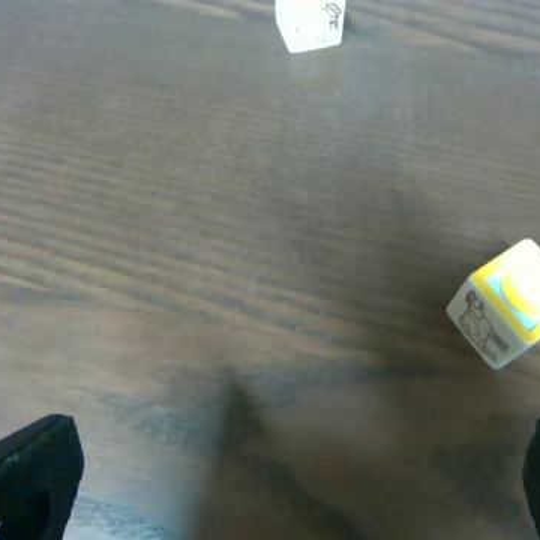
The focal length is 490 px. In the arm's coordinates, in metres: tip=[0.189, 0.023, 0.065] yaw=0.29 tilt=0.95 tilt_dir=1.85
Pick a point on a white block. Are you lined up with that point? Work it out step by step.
White block: pixel (516, 299)
Going straight down, the gripper lands at: (290, 481)
Gap right in the image ≈ 0.075 m
Gap up in the image ≈ 0.054 m
Image right, in the arm's axes = (cos(yaw), sin(yaw)) = (cos(0.29), sin(0.29)) = (0.958, 0.286)
Image up, in the arm's axes = (-sin(yaw), cos(yaw)) = (-0.286, 0.958)
Move = gap right · image right + gap up · image up = 0.075 · (0.958, 0.286) + 0.054 · (-0.286, 0.958) = (0.056, 0.073) m
Target = tip + move = (0.189, 0.023) + (0.056, 0.073) = (0.245, 0.096) m
Length of the move = √(0.056² + 0.073²) = 0.092 m
Lined up (within 0.02 m)? 0.092 ≥ 0.02, so no
